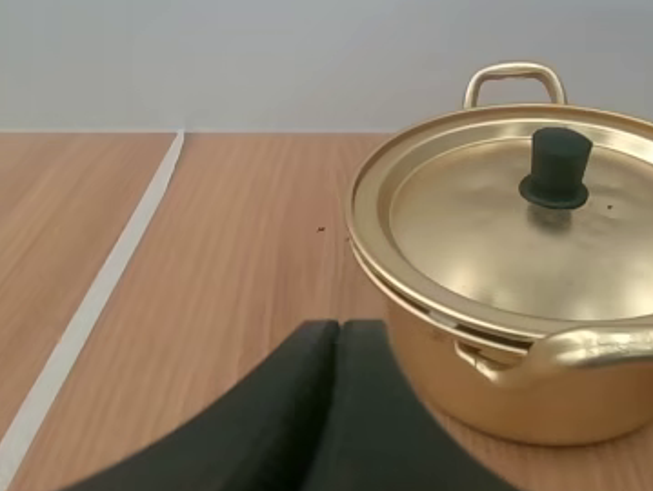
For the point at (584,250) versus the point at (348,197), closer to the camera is the point at (584,250).
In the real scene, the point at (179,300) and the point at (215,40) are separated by 19.8 cm, point to point.
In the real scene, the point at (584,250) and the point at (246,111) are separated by 30.8 cm, point to point.
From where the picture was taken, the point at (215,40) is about 47.3 cm away.
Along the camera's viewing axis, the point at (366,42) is 46.2 cm out.
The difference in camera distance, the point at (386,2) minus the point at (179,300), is 8.3 cm.
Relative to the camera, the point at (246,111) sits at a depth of 50.3 cm.
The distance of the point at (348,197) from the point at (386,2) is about 19.9 cm.
